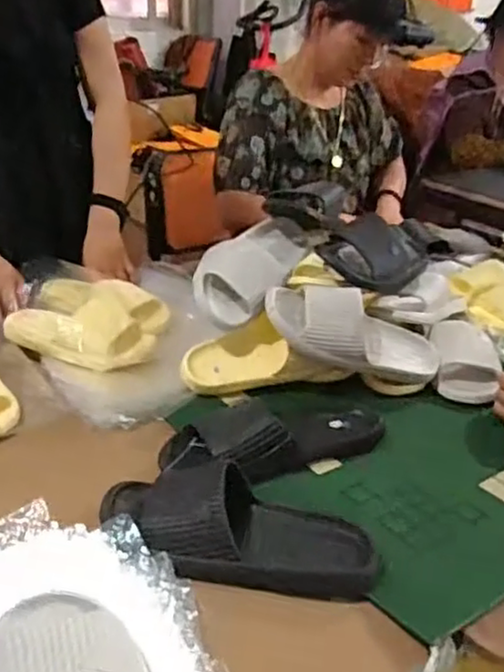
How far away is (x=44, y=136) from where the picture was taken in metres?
1.346

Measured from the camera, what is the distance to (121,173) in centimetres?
131.1

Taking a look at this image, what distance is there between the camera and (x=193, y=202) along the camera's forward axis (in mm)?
2074

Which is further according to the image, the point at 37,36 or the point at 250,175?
the point at 250,175

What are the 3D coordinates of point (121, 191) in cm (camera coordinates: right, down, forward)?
(-24.6, -27.2, 130.1)

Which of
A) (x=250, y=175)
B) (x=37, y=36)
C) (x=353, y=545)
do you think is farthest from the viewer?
(x=250, y=175)

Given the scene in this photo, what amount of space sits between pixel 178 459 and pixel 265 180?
997 mm

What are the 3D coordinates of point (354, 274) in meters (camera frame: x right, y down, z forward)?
(0.156, -0.093, 1.059)

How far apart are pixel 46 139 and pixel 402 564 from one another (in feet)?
3.458

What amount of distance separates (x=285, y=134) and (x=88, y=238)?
1.914 ft

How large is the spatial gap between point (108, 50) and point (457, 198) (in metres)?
1.016

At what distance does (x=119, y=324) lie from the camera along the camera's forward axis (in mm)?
1015

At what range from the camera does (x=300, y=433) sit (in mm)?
873

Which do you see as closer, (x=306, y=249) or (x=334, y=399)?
(x=334, y=399)

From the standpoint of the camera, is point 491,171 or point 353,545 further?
point 491,171

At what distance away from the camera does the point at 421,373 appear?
1037mm

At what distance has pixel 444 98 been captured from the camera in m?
2.375

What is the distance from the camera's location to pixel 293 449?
0.842 metres

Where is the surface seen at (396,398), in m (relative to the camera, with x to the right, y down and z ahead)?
(0.217, 0.095, 1.030)

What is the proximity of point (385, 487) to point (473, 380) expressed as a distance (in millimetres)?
314

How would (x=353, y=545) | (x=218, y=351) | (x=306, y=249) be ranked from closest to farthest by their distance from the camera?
(x=353, y=545) < (x=218, y=351) < (x=306, y=249)

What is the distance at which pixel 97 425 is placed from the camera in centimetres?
89.0

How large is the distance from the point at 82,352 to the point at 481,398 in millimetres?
595
